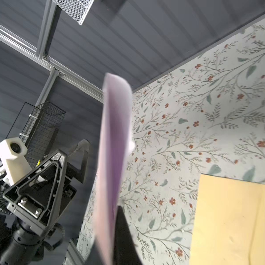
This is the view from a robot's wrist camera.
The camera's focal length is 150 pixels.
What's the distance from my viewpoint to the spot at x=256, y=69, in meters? 0.366 meters
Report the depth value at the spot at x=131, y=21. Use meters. 0.490 meters
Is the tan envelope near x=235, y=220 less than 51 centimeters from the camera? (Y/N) Y
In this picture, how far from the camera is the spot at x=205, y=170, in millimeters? 365 millimeters
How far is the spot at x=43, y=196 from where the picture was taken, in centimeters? 17.0 centimeters
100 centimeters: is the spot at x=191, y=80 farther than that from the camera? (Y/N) N
